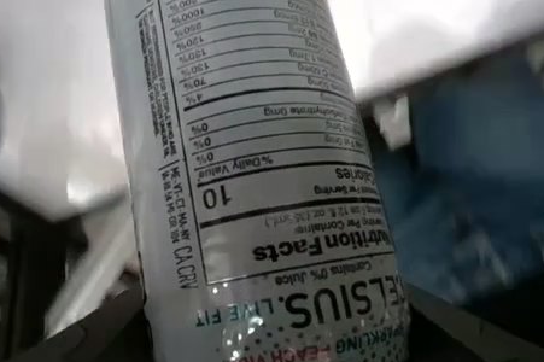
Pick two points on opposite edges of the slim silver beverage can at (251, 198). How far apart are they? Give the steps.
True size ~ 5.2 cm
Opposite edges: (133, 214), (374, 182)
Size in the image = sqrt((374 - 133)**2 + (214 - 182)**2) = 243 px
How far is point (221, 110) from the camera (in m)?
0.075
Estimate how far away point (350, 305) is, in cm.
6.9
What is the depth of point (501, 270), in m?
0.578
